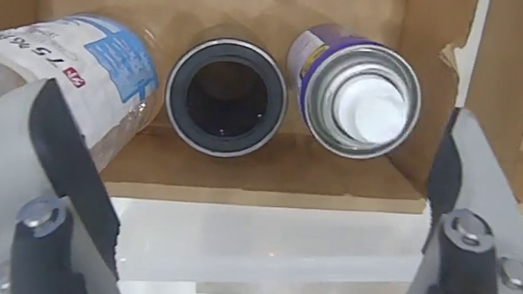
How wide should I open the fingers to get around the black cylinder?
0.050 meters
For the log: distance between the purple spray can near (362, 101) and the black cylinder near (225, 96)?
0.069 meters
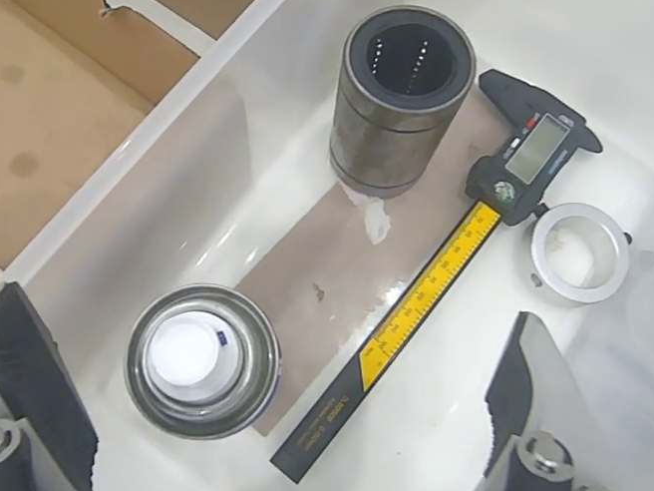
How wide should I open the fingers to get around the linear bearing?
0.047 meters
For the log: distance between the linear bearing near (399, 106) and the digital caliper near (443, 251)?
0.081 meters
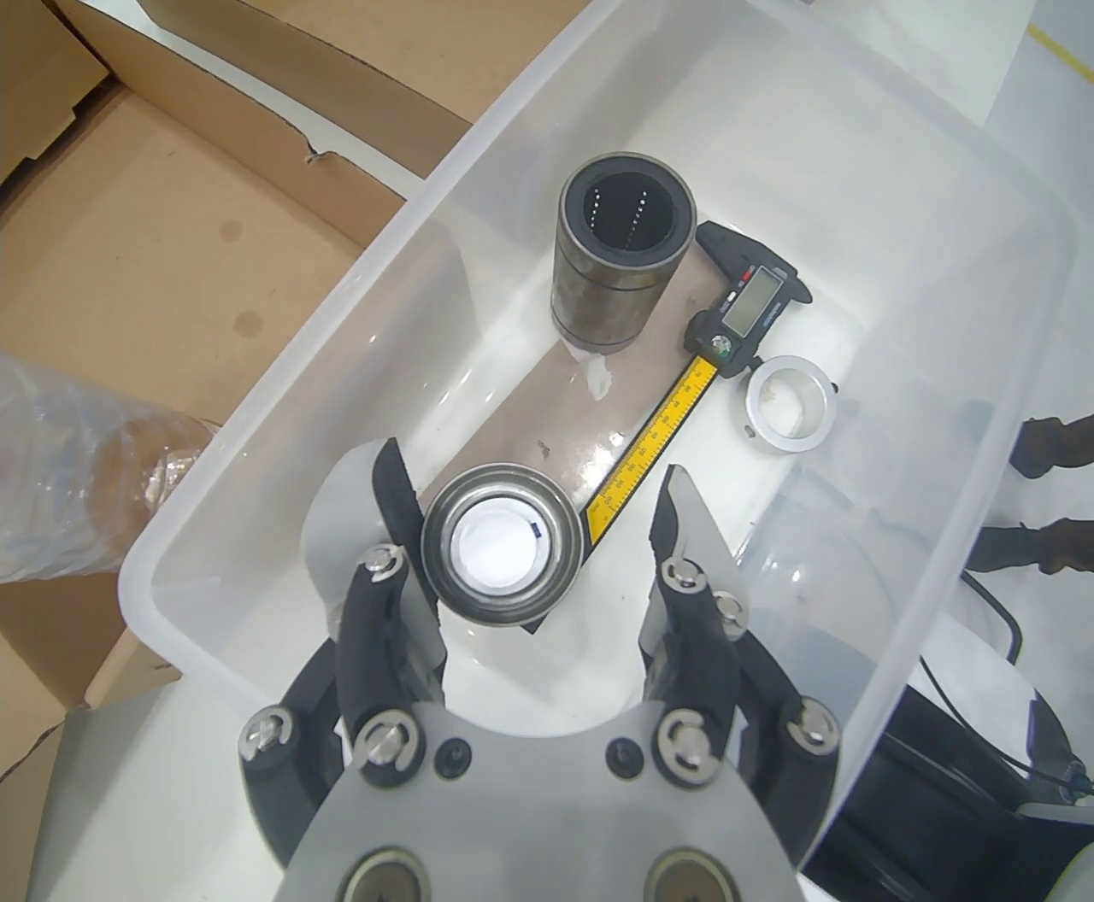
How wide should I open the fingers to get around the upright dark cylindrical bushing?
0.046 meters
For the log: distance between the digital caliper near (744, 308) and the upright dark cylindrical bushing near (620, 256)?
0.096 meters
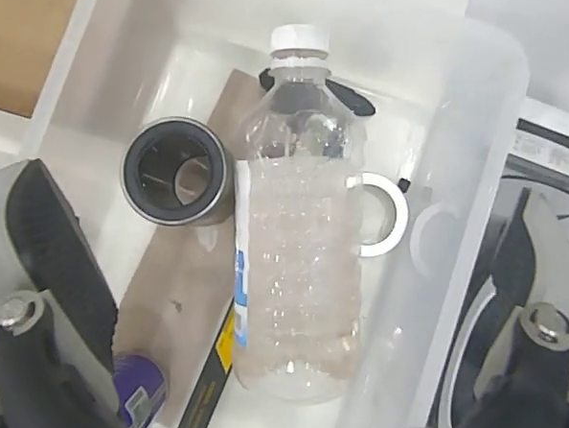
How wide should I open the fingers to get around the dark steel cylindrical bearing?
0.053 meters
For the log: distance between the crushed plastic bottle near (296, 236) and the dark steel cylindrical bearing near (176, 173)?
0.077 meters
